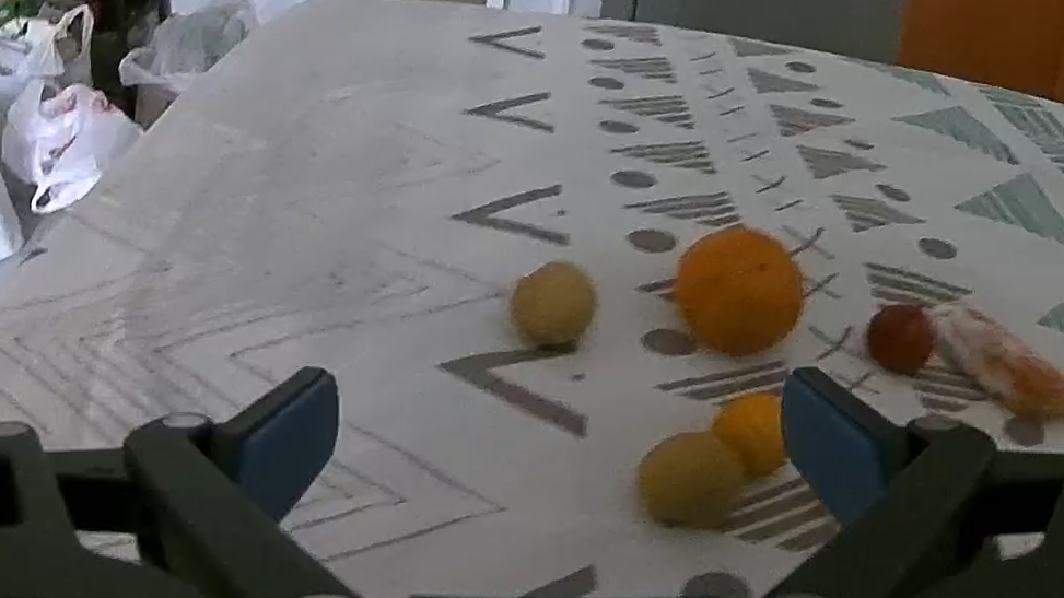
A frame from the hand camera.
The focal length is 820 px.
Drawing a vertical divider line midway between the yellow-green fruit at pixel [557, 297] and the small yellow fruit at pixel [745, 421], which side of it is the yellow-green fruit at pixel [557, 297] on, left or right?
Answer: left
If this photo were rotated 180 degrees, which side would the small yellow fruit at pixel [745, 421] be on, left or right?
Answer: left
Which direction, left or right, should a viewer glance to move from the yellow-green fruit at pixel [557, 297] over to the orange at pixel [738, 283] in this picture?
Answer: right
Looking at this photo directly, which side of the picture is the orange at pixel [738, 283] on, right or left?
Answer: right
